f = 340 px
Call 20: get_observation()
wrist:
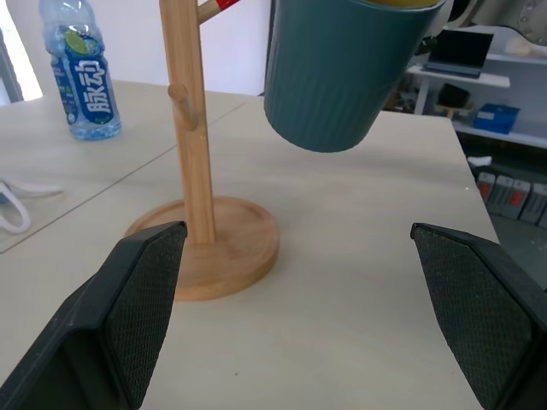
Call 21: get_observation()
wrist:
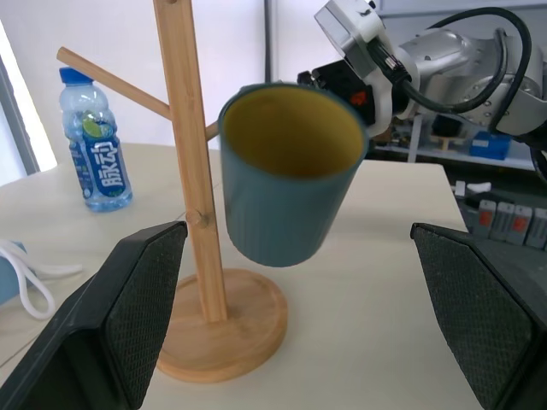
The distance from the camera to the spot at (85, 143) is 488 mm.
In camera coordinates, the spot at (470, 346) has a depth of 71 mm.
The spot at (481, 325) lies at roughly 68 mm from the camera.
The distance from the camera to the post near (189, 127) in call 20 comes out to 232 mm.
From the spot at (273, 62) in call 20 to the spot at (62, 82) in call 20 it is 400 mm.
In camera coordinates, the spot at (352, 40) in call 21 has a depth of 233 mm.
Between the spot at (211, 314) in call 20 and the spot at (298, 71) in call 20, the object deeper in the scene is the spot at (211, 314) in call 20.
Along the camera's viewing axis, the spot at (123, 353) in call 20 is 63 mm out.
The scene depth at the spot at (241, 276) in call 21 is 350 mm.
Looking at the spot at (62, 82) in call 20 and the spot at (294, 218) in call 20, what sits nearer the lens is the spot at (294, 218) in call 20.
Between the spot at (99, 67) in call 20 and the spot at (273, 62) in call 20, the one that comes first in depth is the spot at (273, 62) in call 20.
